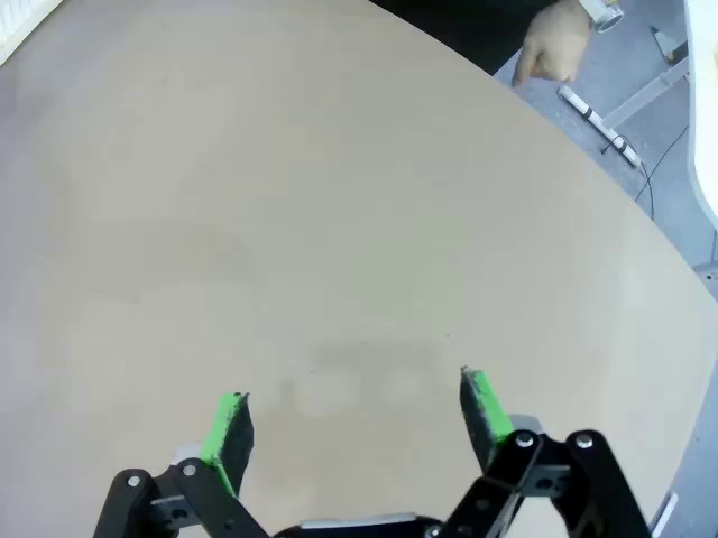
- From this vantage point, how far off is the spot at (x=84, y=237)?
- 0.231 m
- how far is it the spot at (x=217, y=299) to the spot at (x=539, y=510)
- 0.290 m
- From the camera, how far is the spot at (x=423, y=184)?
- 0.281 m
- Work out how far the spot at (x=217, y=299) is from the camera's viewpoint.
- 0.245 m
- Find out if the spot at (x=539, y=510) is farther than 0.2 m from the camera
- Yes
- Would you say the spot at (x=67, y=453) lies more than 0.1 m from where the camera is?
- Yes
